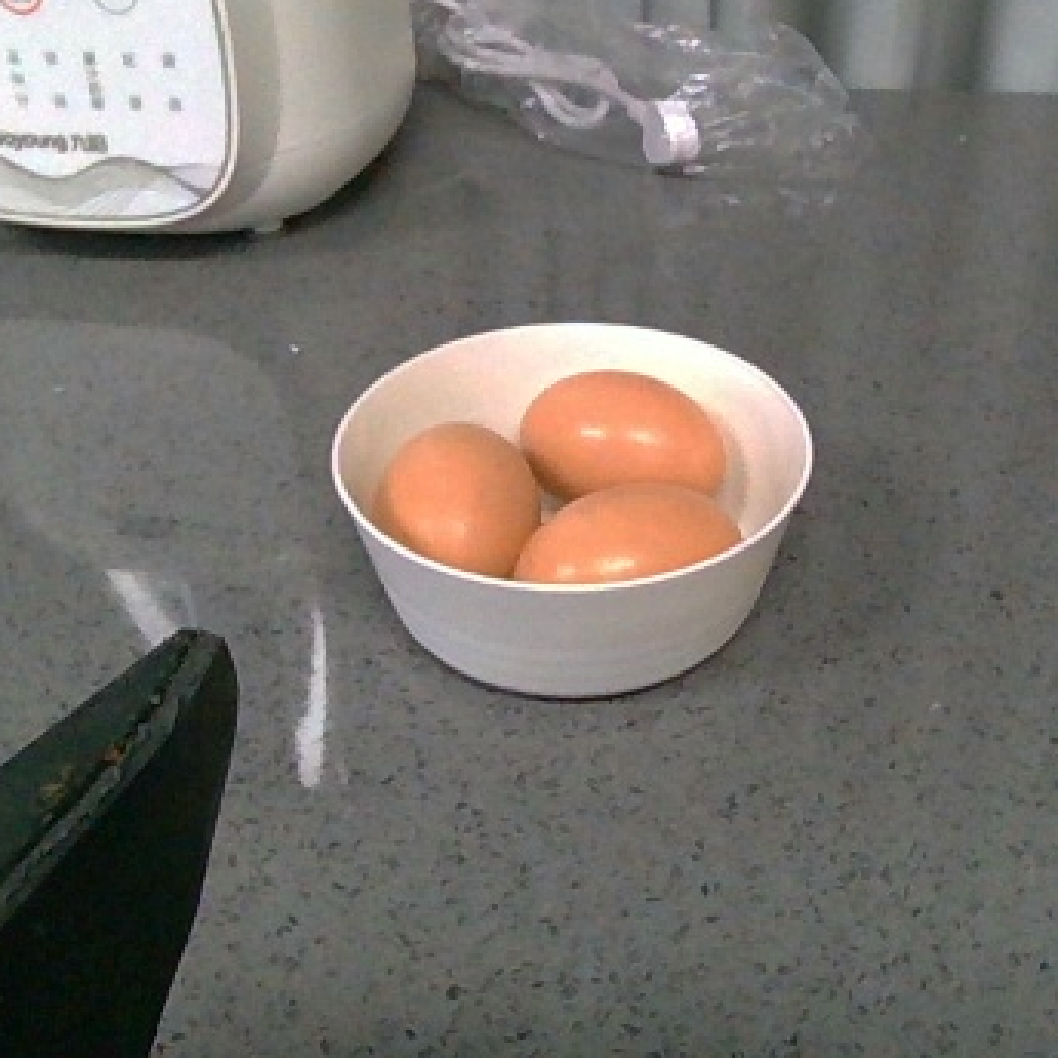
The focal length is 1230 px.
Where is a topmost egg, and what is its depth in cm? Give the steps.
Pixel: (601, 429)
Edges: (521, 437), (717, 429)
Size in the image = √((717 - 521)² + (437 - 429)²) = 196 px
Actual size ≈ 5.4 cm
Depth = focal length · actual size / size in the image = 1230 · 5.4 / 196 = 33.9 cm
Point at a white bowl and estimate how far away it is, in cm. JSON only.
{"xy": [638, 635], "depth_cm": 27.4}
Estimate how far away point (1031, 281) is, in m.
0.495
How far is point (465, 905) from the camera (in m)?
0.245
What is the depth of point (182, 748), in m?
0.090
